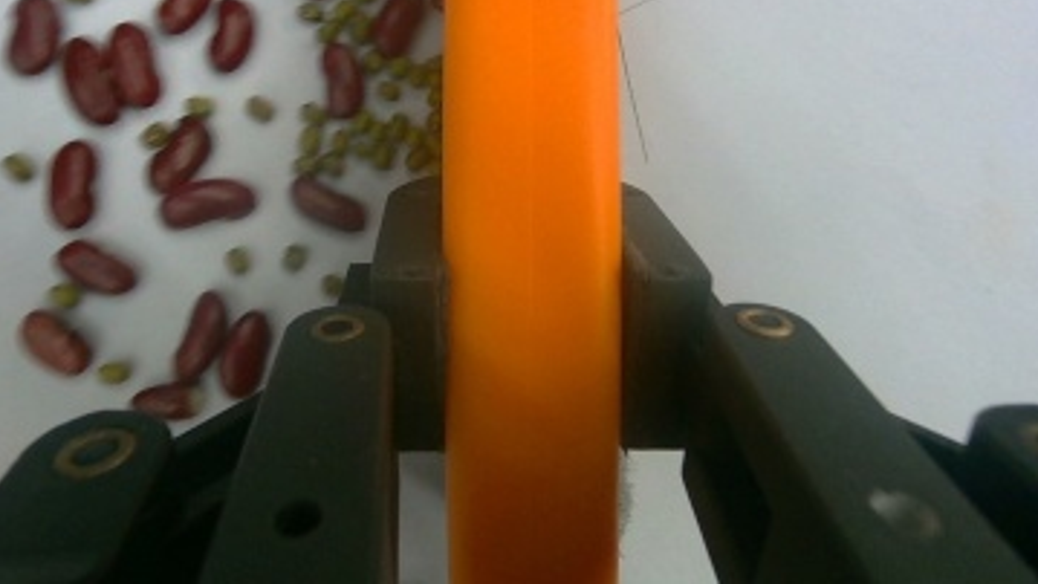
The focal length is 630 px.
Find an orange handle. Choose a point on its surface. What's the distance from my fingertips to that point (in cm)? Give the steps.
Where the fingertips would meet: at (517, 273), depth: about 11.2 cm
Orange handle: at (530, 56), depth: about 6.9 cm
Forward = object depth - fingertip depth = 6.9 - 11.2 = -4.3 cm
Right of the fingertips: about -0.2 cm
Down from the fingertips: about -2.6 cm
Total distance = sqrt(forward^2 + right^2 + down^2) = sqrt((-4.3)^2 + (-0.2)^2 + (-2.6)^2) = 5.0 cm
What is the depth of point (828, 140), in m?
0.166
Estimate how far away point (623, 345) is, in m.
0.072
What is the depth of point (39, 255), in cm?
11.3
